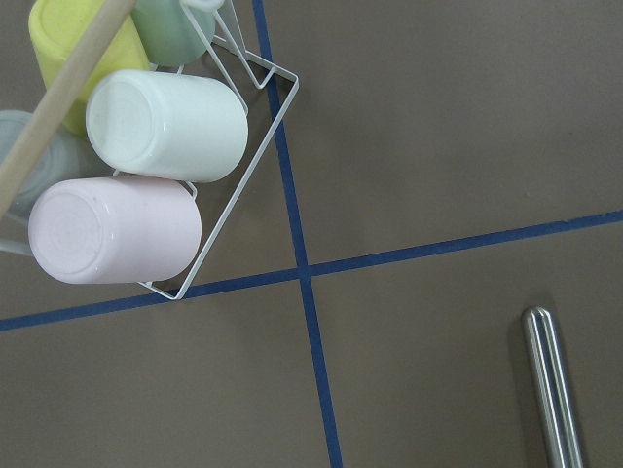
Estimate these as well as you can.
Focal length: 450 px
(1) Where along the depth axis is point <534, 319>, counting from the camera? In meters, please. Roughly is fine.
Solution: Approx. 0.37 meters.
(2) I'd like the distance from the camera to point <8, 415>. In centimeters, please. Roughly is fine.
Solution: Approx. 38 centimeters.
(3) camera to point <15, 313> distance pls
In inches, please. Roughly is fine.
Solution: Approx. 16 inches.
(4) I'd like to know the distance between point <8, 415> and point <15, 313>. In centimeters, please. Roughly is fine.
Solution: Approx. 9 centimeters.
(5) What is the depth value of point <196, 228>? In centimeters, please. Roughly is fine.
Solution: Approx. 31 centimeters.
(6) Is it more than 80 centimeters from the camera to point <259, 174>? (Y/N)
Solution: N.
